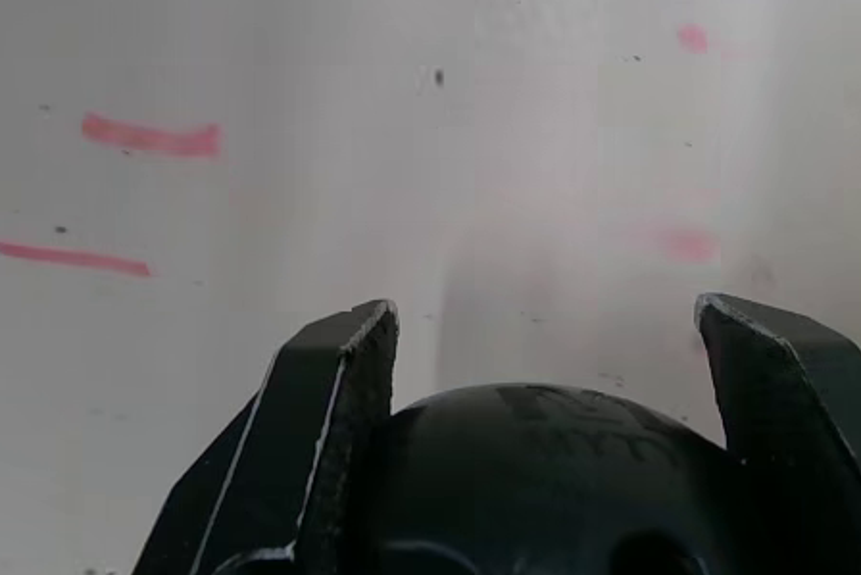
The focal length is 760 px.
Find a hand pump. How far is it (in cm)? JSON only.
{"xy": [533, 550], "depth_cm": 6.2}
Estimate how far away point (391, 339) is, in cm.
9.2
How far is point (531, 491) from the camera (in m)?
0.066
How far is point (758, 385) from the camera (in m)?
0.078
